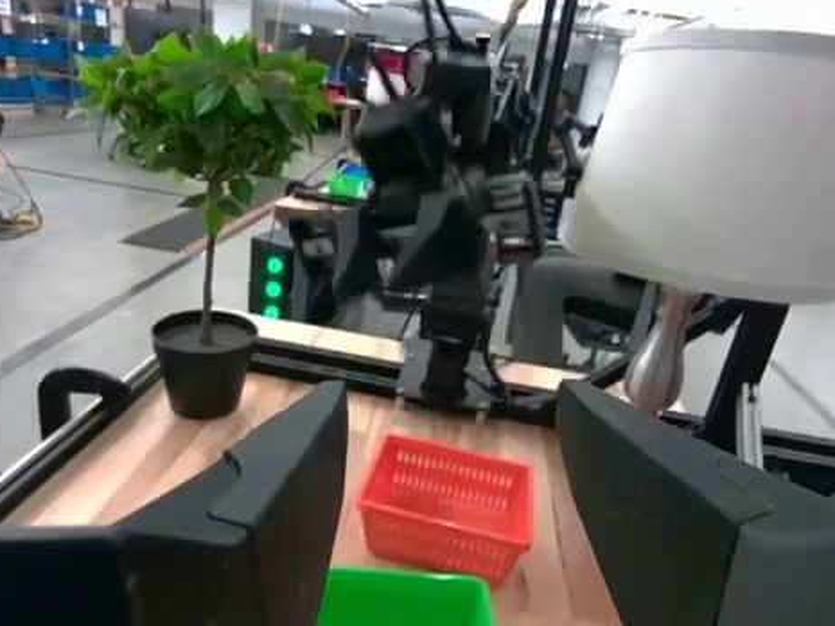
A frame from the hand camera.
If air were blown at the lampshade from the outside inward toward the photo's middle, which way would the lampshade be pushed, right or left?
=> left
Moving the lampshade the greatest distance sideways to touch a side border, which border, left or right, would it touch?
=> left
